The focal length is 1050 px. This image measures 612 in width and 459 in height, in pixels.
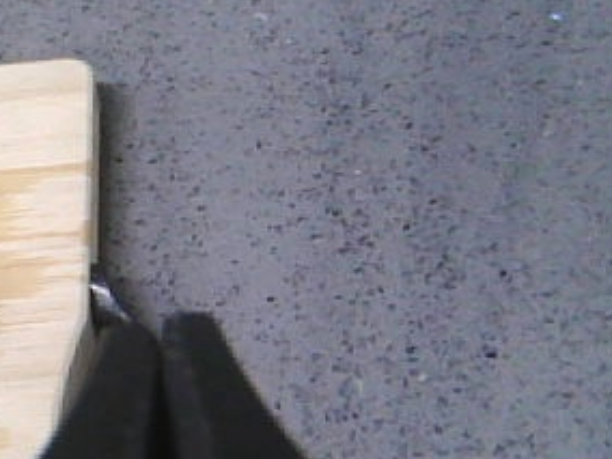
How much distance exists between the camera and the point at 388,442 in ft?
0.912

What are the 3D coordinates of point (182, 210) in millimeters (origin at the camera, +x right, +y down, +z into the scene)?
(-38, -6, 323)

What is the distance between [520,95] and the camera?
352 mm

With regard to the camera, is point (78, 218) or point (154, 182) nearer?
point (78, 218)

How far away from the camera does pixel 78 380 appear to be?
0.893 ft

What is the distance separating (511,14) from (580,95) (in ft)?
0.143

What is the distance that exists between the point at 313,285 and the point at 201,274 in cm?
3.2

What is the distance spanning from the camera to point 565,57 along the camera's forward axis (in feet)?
1.188

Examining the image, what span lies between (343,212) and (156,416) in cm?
23.0

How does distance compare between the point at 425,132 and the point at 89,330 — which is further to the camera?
the point at 425,132

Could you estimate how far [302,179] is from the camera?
1.086 feet

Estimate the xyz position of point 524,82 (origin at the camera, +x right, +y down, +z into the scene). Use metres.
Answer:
(0.071, -0.048, 0.355)

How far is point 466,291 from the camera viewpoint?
30.5 centimetres

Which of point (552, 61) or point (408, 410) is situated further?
point (552, 61)

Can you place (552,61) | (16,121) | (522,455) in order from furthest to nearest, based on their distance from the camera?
1. (552,61)
2. (16,121)
3. (522,455)

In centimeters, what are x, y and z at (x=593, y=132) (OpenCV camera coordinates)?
(8.8, -3.1, 34.1)

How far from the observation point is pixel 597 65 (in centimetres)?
36.0

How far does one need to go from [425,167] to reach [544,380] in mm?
76

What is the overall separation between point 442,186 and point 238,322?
78 millimetres

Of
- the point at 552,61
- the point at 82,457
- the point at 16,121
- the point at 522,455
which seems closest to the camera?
the point at 82,457

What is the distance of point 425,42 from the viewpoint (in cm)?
36.8

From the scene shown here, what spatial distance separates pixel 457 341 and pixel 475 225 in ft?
0.132

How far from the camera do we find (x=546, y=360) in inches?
11.51
